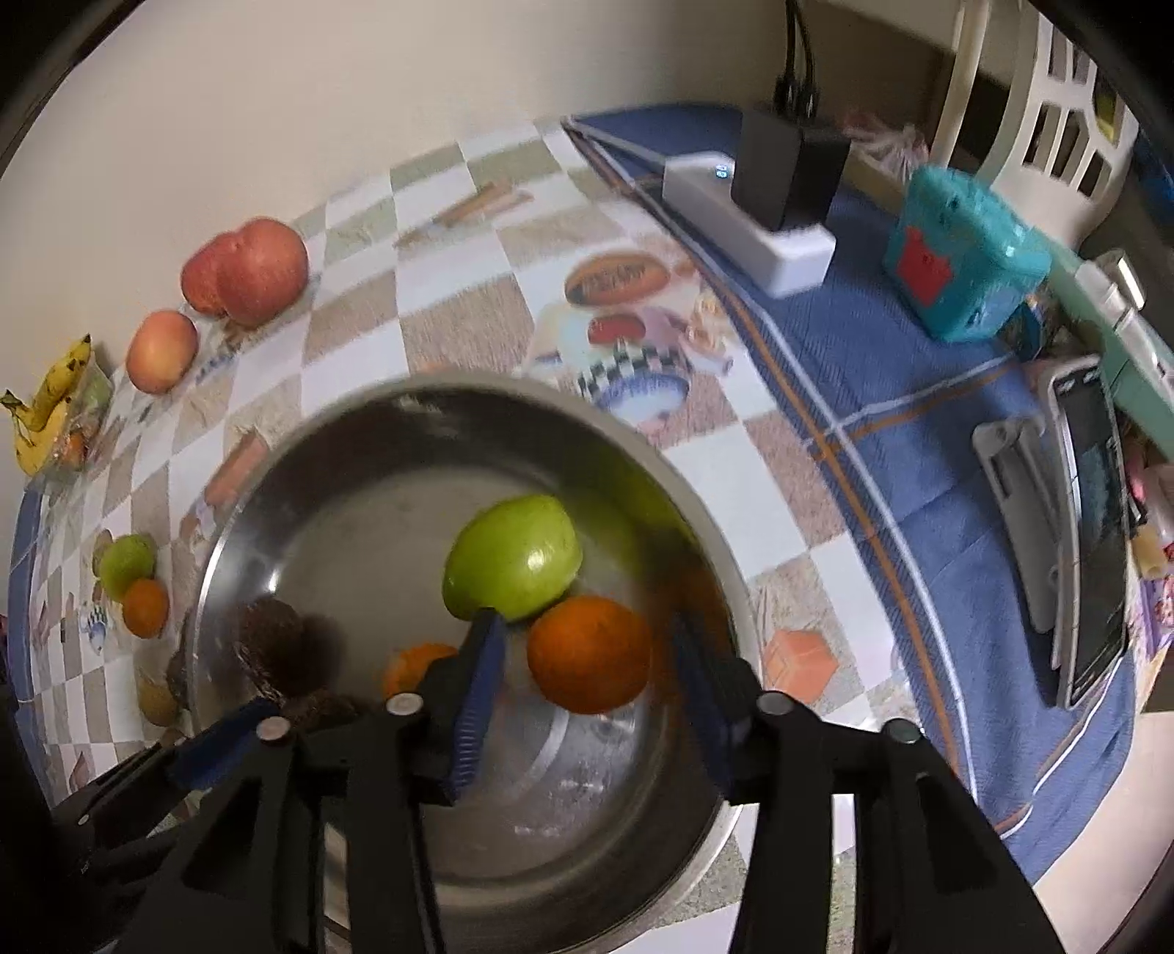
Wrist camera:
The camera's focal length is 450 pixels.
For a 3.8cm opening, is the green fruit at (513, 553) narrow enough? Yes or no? No.
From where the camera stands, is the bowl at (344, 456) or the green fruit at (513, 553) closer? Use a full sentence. In the comparison between the bowl at (344, 456) and the green fruit at (513, 553), the closer to the camera is the green fruit.
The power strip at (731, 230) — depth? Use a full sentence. Seen from the camera, the power strip at (731, 230) lies at a depth of 20.5cm.
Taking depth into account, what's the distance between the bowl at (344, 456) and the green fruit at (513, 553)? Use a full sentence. Taking depth into account, the bowl at (344, 456) and the green fruit at (513, 553) are 10.0cm apart.
